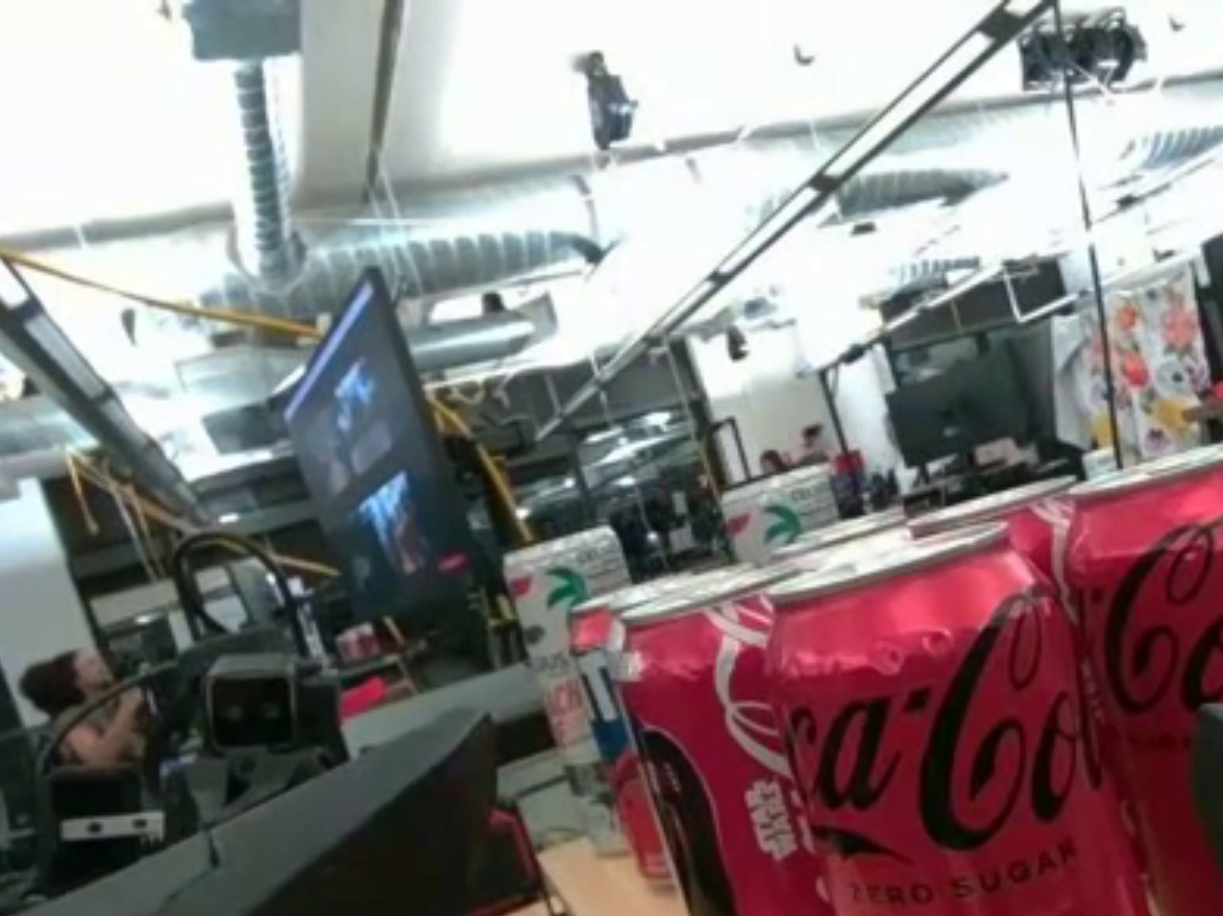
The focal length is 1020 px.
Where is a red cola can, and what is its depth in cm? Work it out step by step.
Position in the image: (958, 786)
Edges: (823, 861), (1110, 782)
Size in the image = √((1110 − 823)² + (861 − 782)²) = 298 px
Physical size ≈ 6.0 cm
Distance from the camera = focal length × physical size ÷ size in the image = 1020 × 6.0 ÷ 298 = 20.5 cm
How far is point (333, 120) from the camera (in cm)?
359.8
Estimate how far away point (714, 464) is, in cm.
481.5
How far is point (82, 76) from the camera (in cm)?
322.2
